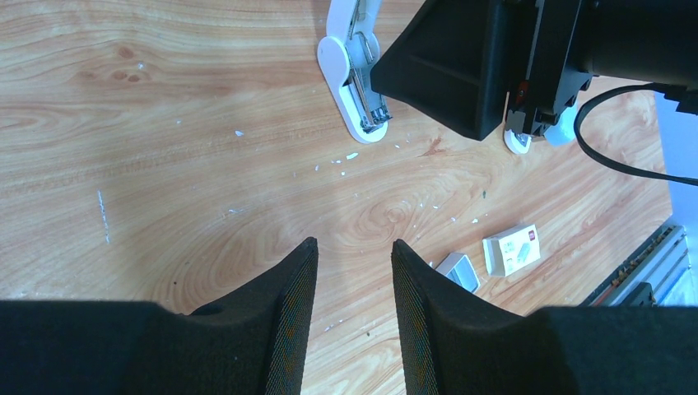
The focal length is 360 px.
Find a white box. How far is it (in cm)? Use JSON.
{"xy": [512, 247], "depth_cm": 28.4}
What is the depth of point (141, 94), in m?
0.159
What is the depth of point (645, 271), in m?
0.496
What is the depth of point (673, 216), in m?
0.607
